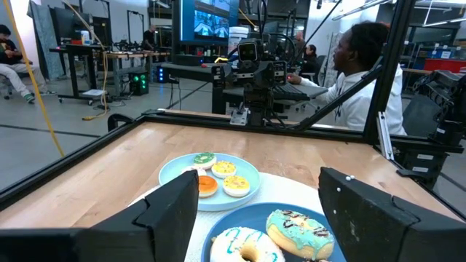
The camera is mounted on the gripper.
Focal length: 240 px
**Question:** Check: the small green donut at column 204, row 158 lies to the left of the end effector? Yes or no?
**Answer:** yes

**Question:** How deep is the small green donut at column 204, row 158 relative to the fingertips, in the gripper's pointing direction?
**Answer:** about 35.3 centimeters

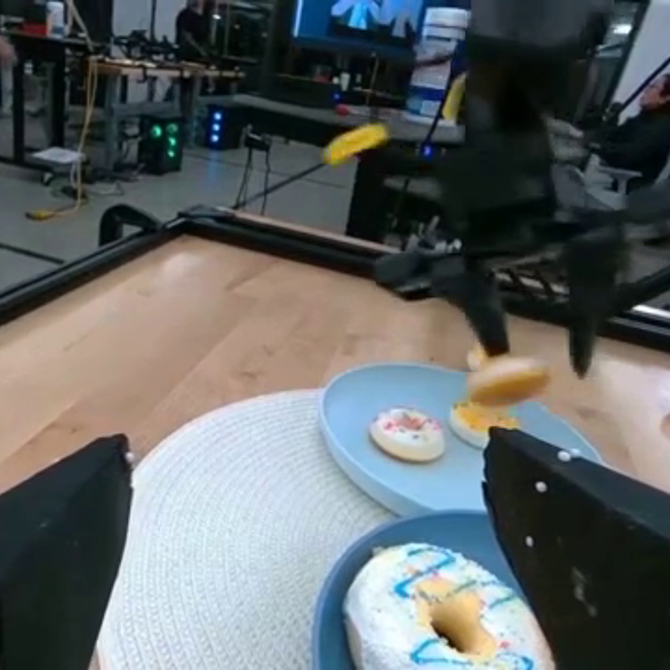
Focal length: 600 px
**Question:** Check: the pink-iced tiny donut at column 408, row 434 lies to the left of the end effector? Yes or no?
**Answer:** no

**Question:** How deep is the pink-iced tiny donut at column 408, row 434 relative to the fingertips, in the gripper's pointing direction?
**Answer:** about 25.4 centimeters

